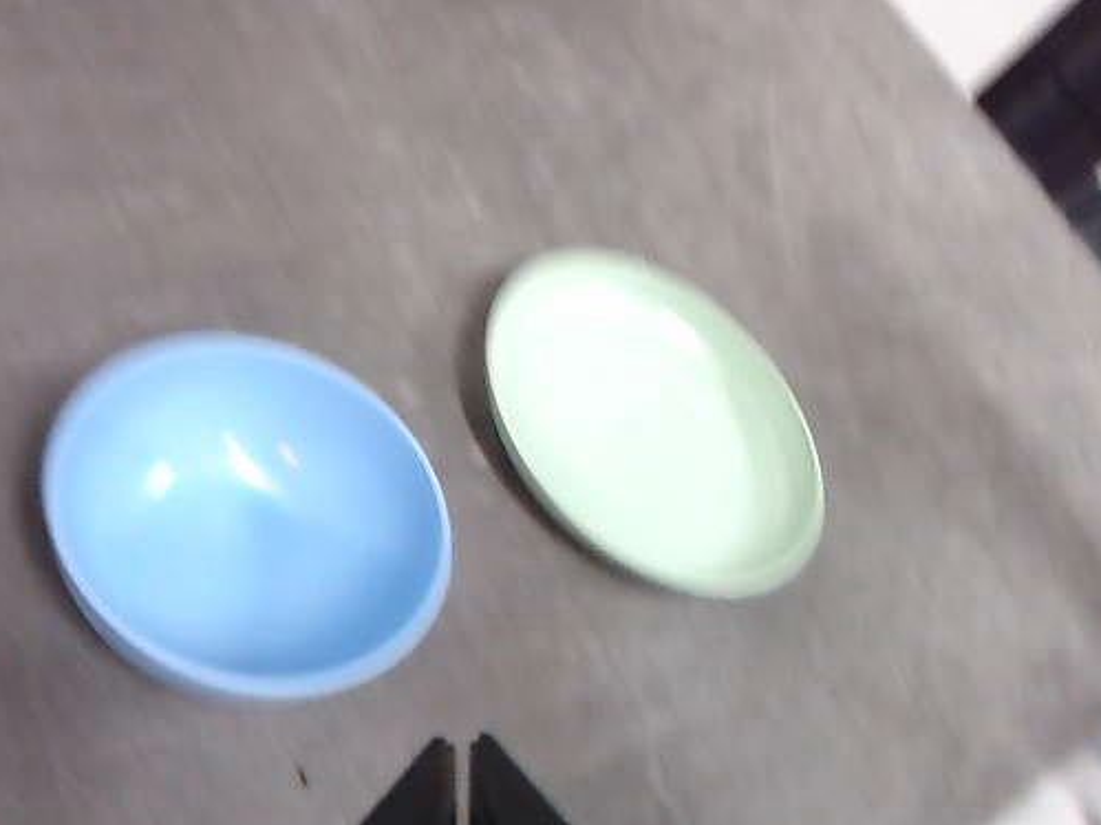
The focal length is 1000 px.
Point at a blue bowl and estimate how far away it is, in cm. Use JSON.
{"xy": [246, 512], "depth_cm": 37.4}
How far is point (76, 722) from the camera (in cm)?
32.2
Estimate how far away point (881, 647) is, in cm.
52.5
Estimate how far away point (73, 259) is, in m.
0.41
